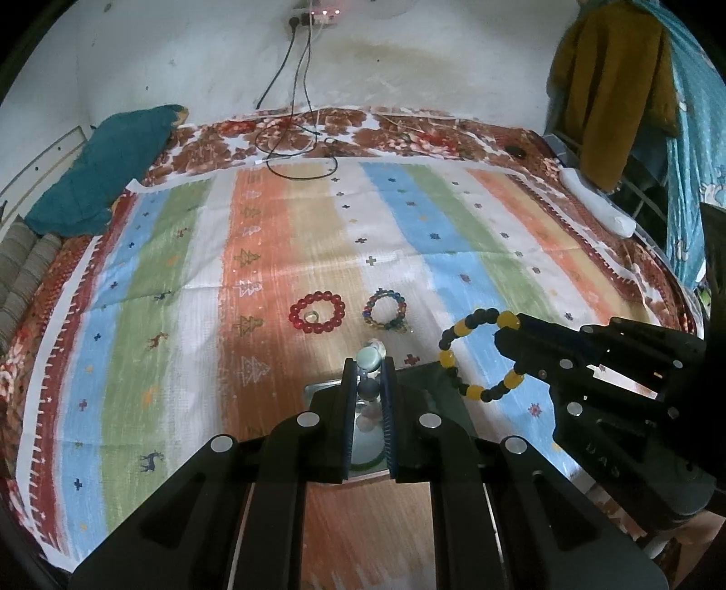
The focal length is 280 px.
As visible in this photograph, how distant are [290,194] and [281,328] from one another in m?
0.33

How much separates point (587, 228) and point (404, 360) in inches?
32.04

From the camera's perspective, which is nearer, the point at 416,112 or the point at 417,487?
the point at 417,487

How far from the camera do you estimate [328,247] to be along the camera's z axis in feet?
1.46

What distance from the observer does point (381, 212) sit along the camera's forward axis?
1.741ft

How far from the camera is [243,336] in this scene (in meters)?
0.32

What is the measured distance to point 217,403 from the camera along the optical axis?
25.5cm

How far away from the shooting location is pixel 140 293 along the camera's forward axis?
0.33 metres

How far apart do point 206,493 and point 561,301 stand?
0.56 m

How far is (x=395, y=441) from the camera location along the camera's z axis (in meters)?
0.07

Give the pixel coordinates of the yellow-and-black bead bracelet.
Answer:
(472, 354)

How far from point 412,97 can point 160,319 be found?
3.595ft

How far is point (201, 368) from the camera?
0.28 m

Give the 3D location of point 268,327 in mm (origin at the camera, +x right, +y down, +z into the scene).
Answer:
(-125, 35, 334)

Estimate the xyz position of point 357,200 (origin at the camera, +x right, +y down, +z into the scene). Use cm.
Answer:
(-2.2, -20.5, 55.2)

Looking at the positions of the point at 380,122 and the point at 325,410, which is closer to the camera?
the point at 325,410

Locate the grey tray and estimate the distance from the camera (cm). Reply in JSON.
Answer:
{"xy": [415, 379], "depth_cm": 26.0}

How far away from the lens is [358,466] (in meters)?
0.24
